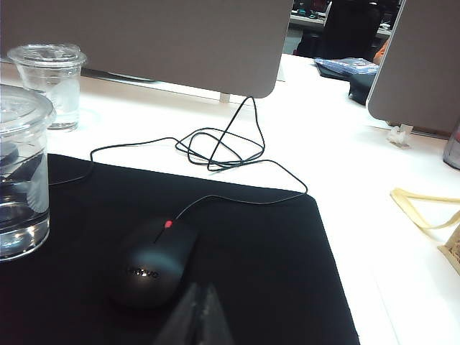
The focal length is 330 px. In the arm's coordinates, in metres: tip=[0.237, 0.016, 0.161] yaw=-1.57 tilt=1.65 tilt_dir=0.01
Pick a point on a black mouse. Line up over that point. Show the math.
Black mouse: pixel (152, 262)
Going straight down, the gripper lands: below the image
Offset right in the image ~ -0.040 m
Offset up in the image ~ 0.126 m
Image right, in the arm's axes = (cos(yaw), sin(yaw)) = (cos(-1.57), sin(-1.57)) = (0.001, -1.000)
Image up, in the arm's axes = (-sin(yaw), cos(yaw)) = (1.000, 0.001)
Move = offset right * image right + offset up * image up = -0.040 * (0.001, -1.000) + 0.126 * (1.000, 0.001) = (0.126, 0.040) m
Target = tip + move = (0.237, 0.016) + (0.126, 0.040) = (0.363, 0.056) m
Distance to move = sqrt(0.126**2 + 0.040**2) = 0.132 m
Lined up before the move (within 0.02 m)? 0.132 >= 0.02, so no
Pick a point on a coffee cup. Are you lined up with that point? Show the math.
Coffee cup: pixel (21, 173)
Going straight down, the gripper lands: below the image
Offset right in the image ~ -0.141 m
Offset up in the image ~ 0.143 m
Image right, in the arm's axes = (cos(yaw), sin(yaw)) = (cos(-1.57), sin(-1.57)) = (0.001, -1.000)
Image up, in the arm's axes = (-sin(yaw), cos(yaw)) = (1.000, 0.001)
Move = offset right * image right + offset up * image up = -0.141 * (0.001, -1.000) + 0.143 * (1.000, 0.001) = (0.143, 0.141) m
Target = tip + move = (0.237, 0.016) + (0.143, 0.141) = (0.380, 0.157) m
Distance to move = sqrt(0.143**2 + 0.141**2) = 0.201 m
Lined up (within 0.02 m)? 0.201 >= 0.02, so no
